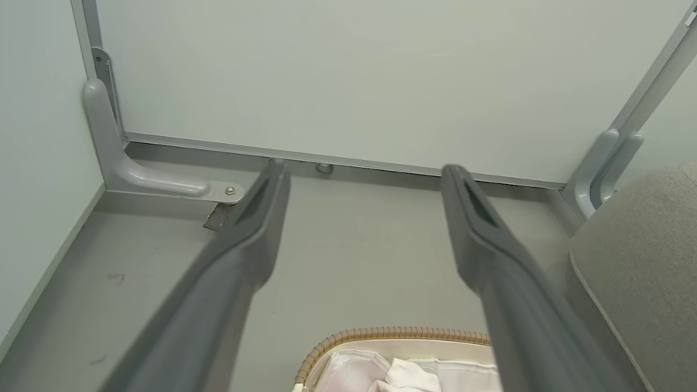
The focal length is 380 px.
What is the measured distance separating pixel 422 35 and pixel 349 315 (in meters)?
0.47

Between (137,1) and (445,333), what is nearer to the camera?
(445,333)

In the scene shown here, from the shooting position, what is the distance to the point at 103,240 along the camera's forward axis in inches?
24.19

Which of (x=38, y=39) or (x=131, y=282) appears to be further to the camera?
(x=131, y=282)

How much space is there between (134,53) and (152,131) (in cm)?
15.3

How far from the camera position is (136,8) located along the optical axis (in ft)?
1.74

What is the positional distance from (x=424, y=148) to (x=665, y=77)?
1.612 ft

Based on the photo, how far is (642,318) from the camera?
1.621ft

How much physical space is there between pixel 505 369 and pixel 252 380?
515 millimetres

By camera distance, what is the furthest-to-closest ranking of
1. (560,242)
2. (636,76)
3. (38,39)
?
(560,242)
(636,76)
(38,39)

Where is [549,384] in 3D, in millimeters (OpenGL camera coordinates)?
(30, -28, -57)

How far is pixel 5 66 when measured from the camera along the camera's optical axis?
13.15 inches

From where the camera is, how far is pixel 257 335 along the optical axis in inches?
21.92

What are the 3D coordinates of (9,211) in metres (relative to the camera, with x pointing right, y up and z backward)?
(-0.349, -0.017, -0.382)

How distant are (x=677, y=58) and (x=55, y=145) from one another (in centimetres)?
102.2

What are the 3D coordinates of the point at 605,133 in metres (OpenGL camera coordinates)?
(0.540, 0.131, -0.760)

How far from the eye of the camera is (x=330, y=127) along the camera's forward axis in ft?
2.32

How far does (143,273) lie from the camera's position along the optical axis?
0.59 metres

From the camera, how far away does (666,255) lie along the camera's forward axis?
468 millimetres

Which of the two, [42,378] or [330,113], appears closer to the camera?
[42,378]

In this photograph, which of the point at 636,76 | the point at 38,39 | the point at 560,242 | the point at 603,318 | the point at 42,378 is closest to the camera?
the point at 38,39

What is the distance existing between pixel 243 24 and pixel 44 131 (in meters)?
0.30

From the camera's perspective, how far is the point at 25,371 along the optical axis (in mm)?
466
